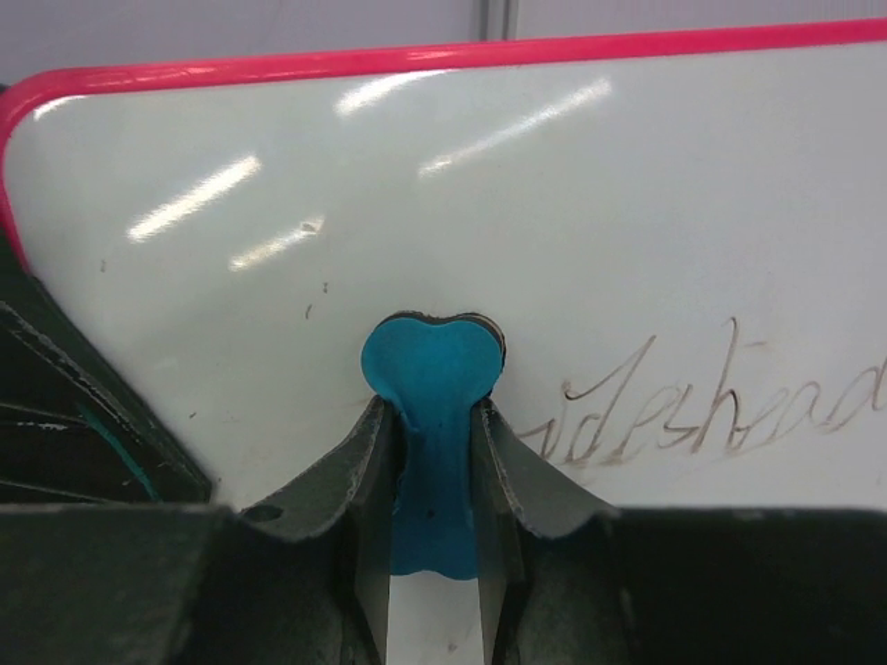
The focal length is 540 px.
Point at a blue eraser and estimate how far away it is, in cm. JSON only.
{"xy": [433, 367], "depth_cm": 13.2}
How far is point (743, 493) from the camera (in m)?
0.18
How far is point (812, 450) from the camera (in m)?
0.18
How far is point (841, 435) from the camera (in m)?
0.18
